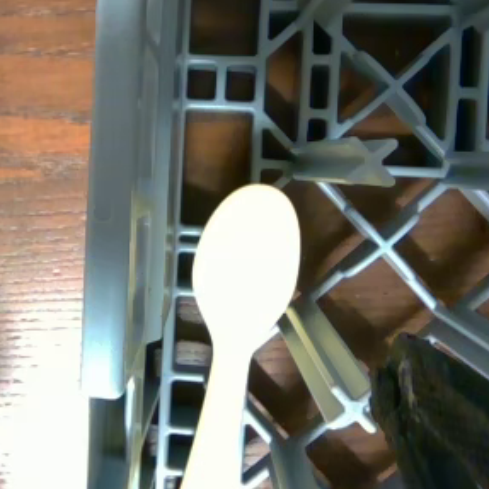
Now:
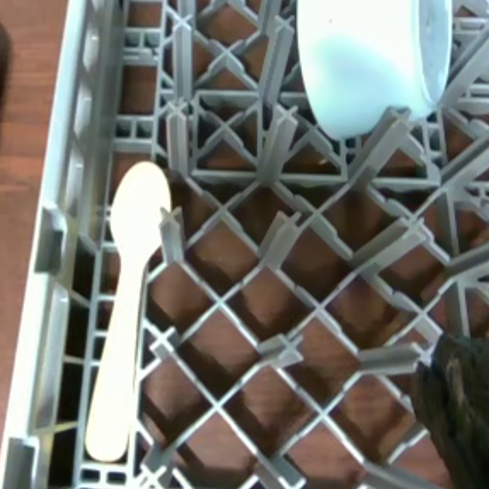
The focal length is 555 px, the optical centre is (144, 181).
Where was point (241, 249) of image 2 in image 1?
[390, 285]
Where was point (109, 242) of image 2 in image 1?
[183, 289]
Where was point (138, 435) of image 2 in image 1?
out of view
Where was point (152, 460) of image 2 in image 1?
out of view
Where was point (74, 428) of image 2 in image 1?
out of view
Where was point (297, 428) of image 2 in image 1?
out of view
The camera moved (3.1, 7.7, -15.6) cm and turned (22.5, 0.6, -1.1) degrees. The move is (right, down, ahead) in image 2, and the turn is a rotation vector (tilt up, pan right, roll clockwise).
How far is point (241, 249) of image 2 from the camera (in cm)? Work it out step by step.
Match in image 1: (390, 285)
Lens distortion: small
Corrected for the turn = (390, 285) rotated by (-22.5, -0.6, 1.1) degrees = (421, 548)
Shift in y = 548 − 249 = 299 px
Pixels from centre = 548 − 181 = 367 px
Depth = (focal length × move down − pixels from centre × move ahead) / shift = (555 × 7.7 − 367 × (-15.6)) / 299 = (4273.5 − (-5725.2)) / 299 = 9998.7 / 299 = 33.4 cm
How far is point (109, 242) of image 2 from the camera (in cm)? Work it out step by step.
Match in image 1: (183, 289)
Lens distortion: small
Corrected for the turn = (183, 289) rotated by (-22.5, -0.6, 1.1) degrees = (179, 549)
Shift in y = 549 − 242 = 307 px
Pixels from centre = 549 − 181 = 368 px
Depth = (focal length × move down − pixels from centre × move ahead) / shift = (555 × 7.7 − 368 × (-15.6)) / 307 = (4273.5 − (-5740.8)) / 307 = 10014.3 / 307 = 32.6 cm
